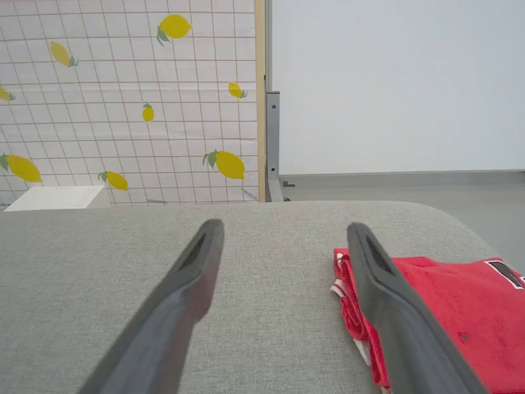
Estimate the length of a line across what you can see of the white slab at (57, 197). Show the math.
Actual size ≈ 23.5 cm
Opposite edges: (17, 199), (107, 196)
Size in the image = √((107 - 17)² + (199 - 196)²) = 90 px
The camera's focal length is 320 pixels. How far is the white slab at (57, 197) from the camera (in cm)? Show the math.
Distance from the camera = focal length × actual size / size in the image = 320 × 23.5 / 90 = 83.6 cm
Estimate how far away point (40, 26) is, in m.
0.69
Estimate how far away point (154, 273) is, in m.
0.31
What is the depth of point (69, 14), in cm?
68.2
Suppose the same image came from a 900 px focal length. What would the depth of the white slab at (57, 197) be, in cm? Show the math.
Distance from the camera = focal length × actual size / size in the image = 900 × 23.5 / 90 = 235.0 cm
